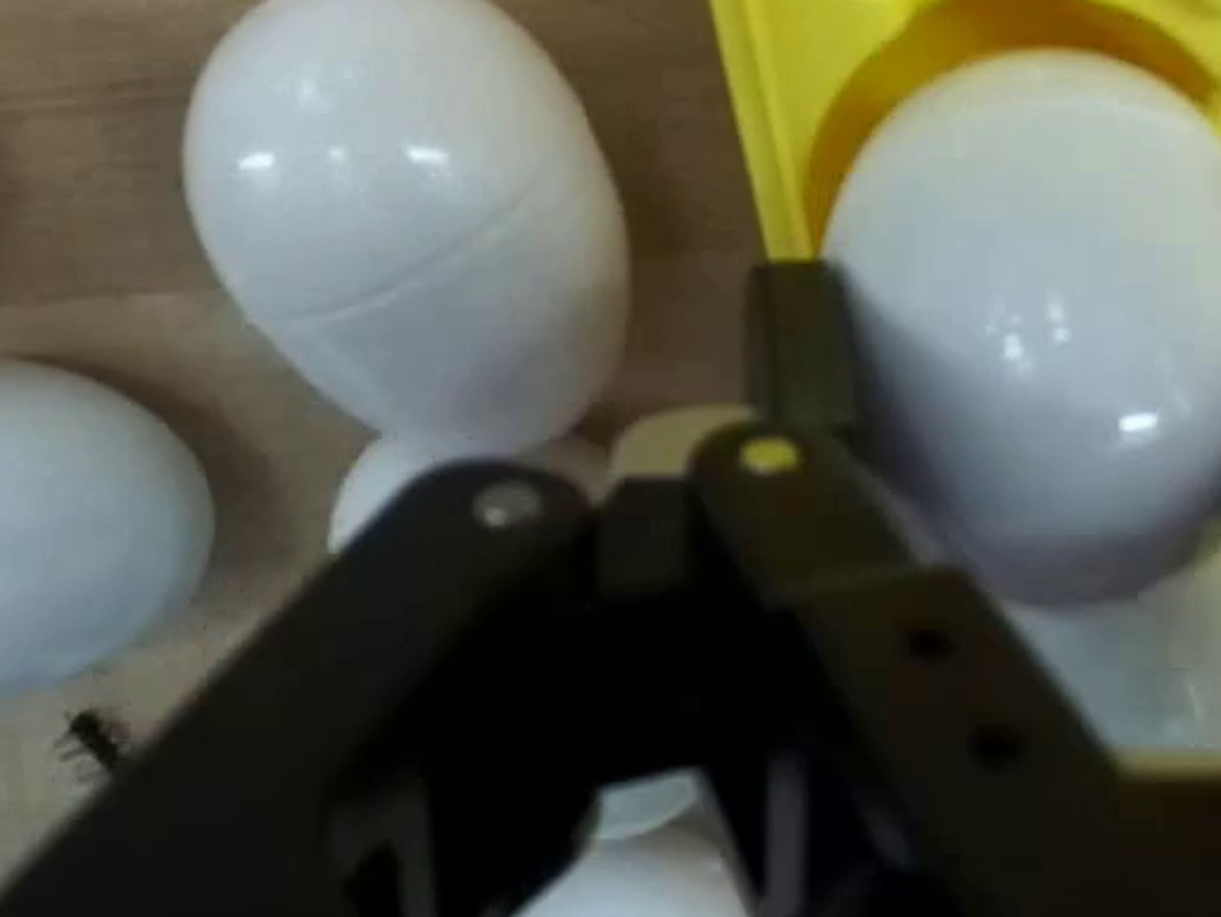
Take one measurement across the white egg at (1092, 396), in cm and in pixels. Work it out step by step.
True span ≈ 5.1 cm
Opposite edges: (993, 58), (1148, 584)
Span in pixels = √((1148 − 993)² + (584 − 58)²) = 548 px
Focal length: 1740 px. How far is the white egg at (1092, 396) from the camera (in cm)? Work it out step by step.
Depth = focal length × true span ÷ span in pixels = 1740 × 5.1 ÷ 548 = 16.2 cm
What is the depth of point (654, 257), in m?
0.23
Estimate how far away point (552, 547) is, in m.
0.11
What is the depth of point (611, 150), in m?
0.22
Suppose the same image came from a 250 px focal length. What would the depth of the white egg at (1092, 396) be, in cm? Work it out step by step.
Depth = focal length × true span ÷ span in pixels = 250 × 5.1 ÷ 548 = 2.3 cm
